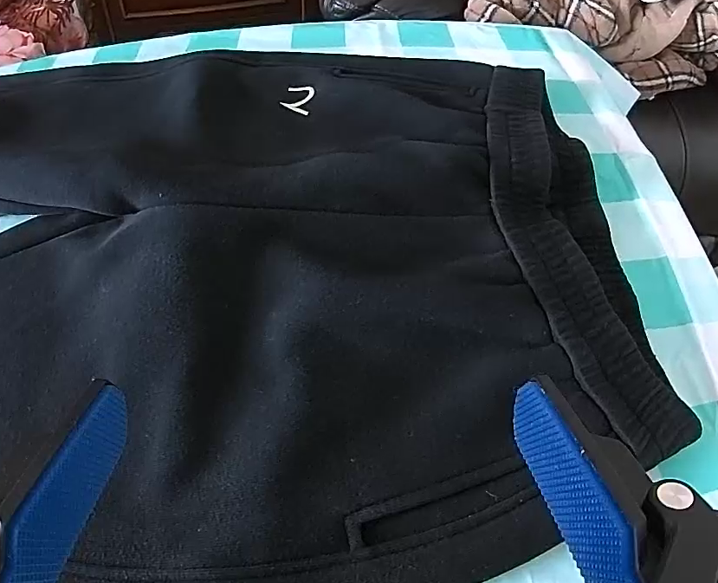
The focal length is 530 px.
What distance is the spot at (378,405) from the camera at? Approx. 26.4cm
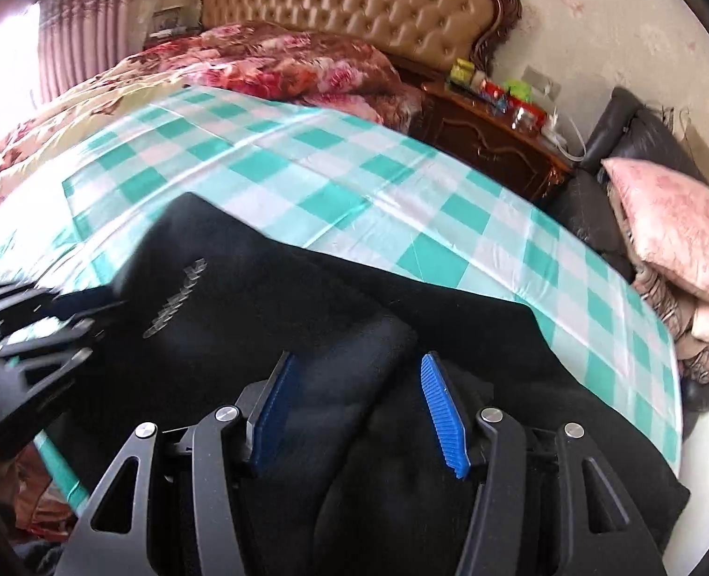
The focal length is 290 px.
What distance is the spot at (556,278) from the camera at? Approx. 29.1cm
